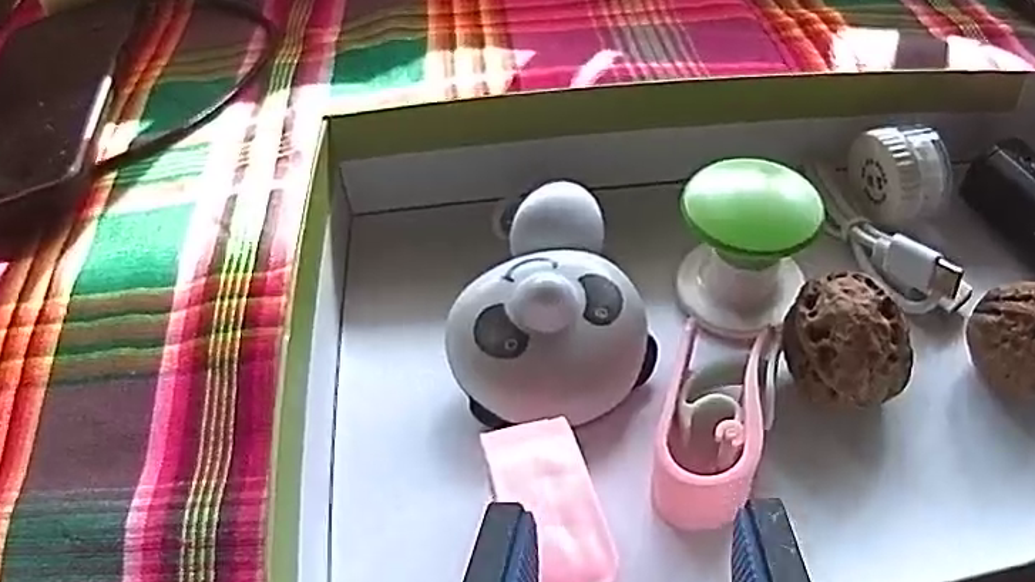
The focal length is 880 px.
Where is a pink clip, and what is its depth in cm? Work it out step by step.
Pixel: (713, 426)
Opposite edges: (660, 422), (763, 435)
Size in pixels = √((763 − 660)² + (435 − 422)²) = 104 px
Actual size ≈ 2.1 cm
Depth = focal length × actual size / size in pixels = 880 × 2.1 / 104 = 17.8 cm
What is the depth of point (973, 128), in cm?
25.0
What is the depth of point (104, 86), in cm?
27.4
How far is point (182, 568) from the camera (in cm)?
16.8
